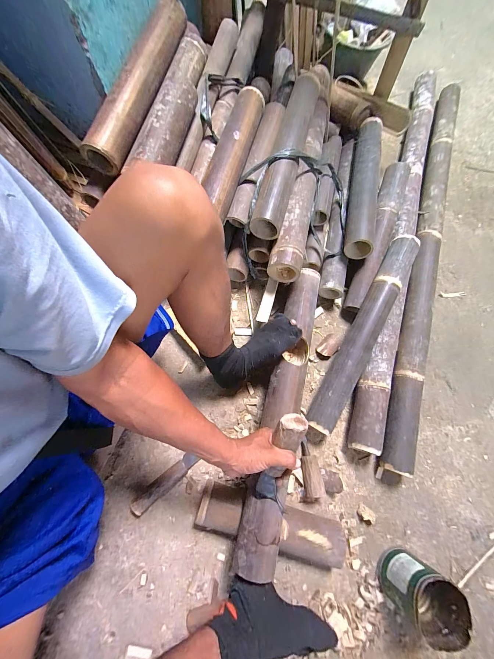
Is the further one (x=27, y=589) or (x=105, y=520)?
(x=105, y=520)

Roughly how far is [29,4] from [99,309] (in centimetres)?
74.2

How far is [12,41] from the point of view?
0.568m

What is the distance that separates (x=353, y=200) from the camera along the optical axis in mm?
697

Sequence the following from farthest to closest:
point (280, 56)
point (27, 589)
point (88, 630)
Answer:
point (280, 56) > point (88, 630) > point (27, 589)

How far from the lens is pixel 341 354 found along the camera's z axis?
60.5 cm

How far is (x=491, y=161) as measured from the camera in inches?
35.73

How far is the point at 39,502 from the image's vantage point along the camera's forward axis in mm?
341

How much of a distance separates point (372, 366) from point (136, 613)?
71.4cm

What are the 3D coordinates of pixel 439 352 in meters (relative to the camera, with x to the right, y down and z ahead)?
(0.528, 0.062, 0.685)

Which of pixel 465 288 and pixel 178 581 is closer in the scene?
pixel 178 581

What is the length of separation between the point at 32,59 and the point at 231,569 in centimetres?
123.6

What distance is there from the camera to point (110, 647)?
47.2 centimetres

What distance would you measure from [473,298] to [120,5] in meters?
1.174

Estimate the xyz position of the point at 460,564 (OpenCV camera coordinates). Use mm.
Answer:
(458, 505, 537)

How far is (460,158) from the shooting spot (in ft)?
2.938

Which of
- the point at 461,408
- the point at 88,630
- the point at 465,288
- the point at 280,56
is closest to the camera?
the point at 88,630

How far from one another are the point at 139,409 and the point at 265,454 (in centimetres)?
21.5

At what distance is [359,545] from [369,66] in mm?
1479

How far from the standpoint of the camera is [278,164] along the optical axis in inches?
23.95

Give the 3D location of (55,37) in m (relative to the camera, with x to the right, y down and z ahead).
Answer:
(-0.414, -0.630, 0.539)

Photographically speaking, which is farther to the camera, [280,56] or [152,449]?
[280,56]

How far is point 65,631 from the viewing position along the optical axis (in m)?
0.476
